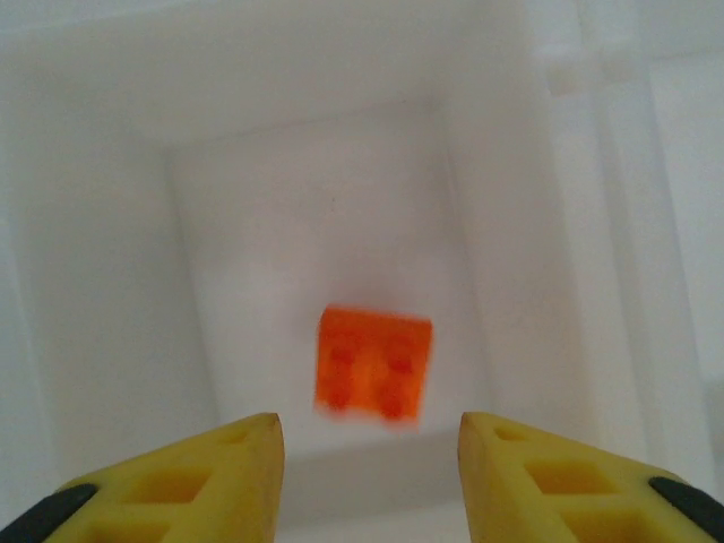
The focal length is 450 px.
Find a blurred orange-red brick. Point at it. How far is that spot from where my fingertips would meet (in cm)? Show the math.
Where the fingertips would meet: pixel (370, 436), depth ≈ 9.4 cm
Blurred orange-red brick: pixel (372, 362), depth ≈ 12.6 cm
Ahead = object depth - fingertip depth = 12.6 - 9.4 = 3.2 cm
Right of the fingertips ≈ 0.1 cm
Down from the fingertips ≈ -0.9 cm
Total distance = √(ahead² + right² + down²) = √(3.2² + 0.1² + (-0.9)²) = 3.3 cm
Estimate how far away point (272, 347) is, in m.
0.158
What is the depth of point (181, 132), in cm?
13.6
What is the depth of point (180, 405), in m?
0.138
